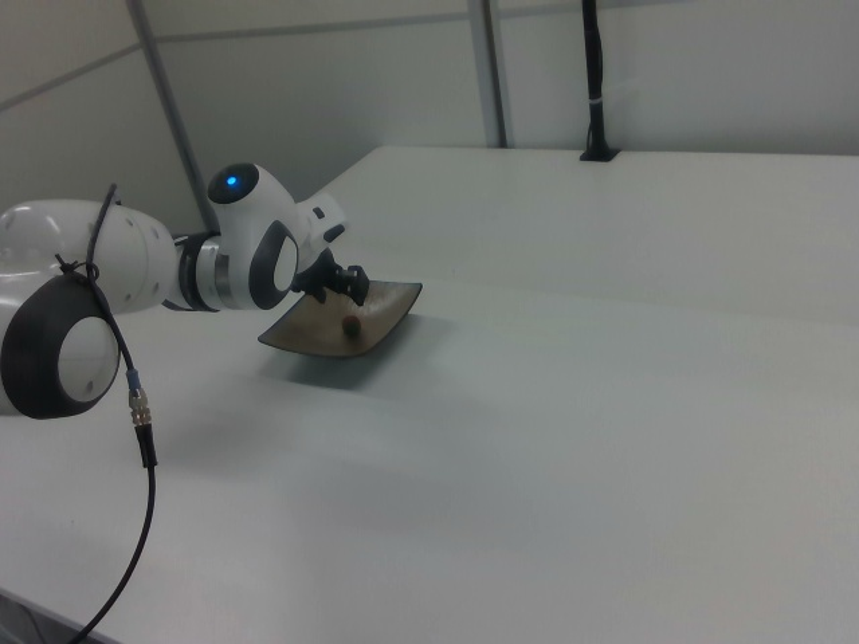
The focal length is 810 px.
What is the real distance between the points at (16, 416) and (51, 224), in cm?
16.5
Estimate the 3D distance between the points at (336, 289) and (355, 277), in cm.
4.6
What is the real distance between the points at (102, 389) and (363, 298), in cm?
65.0
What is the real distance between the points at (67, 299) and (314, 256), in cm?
51.3
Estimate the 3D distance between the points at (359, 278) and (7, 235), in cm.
57.8
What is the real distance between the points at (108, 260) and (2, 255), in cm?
8.4
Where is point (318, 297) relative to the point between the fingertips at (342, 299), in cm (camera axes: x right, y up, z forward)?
-3.8, 0.4, -1.0
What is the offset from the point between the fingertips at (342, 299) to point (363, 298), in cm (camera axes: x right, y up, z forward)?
3.5, 0.1, -3.2
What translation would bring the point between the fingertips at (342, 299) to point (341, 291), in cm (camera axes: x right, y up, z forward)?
0.6, 1.0, -7.7
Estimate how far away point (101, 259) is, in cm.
72.6
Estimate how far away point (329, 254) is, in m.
1.186
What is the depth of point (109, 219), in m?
0.750
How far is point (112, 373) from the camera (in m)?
0.667
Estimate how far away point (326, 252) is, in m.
1.178
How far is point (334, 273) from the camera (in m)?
1.202
